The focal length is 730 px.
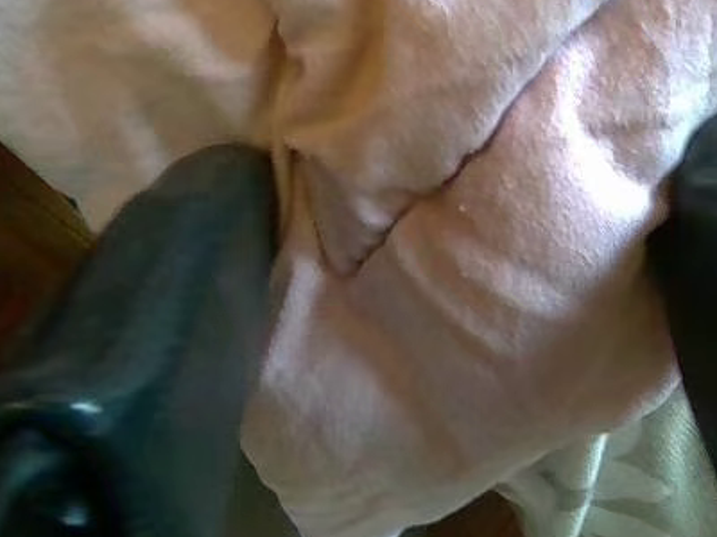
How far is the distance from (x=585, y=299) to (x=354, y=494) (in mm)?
50

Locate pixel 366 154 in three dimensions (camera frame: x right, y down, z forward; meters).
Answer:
(0.001, -0.013, 0.080)

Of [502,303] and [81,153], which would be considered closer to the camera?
[502,303]

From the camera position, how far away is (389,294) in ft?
0.30

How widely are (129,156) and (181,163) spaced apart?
0.02m

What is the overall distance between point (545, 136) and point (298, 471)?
0.202ft

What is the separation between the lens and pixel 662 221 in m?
0.08

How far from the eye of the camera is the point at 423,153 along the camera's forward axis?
0.08 m

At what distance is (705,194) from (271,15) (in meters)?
0.06

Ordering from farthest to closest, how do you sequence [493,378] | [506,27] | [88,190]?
[88,190] > [493,378] > [506,27]

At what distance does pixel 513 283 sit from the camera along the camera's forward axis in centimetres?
8.2

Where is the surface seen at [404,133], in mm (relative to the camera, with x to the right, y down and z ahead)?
(5, -15, 78)

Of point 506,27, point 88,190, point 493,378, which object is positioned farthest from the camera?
point 88,190

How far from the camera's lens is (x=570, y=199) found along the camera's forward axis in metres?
0.07

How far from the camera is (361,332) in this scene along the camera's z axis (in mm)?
98

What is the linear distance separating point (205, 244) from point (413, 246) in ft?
0.08

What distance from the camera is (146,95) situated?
10.2 centimetres

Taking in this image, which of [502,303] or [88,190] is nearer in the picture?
[502,303]

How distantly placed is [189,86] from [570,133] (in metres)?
0.05

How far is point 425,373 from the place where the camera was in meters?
0.10

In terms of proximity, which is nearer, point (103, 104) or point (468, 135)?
point (468, 135)

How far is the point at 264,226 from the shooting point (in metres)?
0.09

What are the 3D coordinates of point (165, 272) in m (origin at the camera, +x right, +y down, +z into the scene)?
(-0.018, 0.000, 0.068)
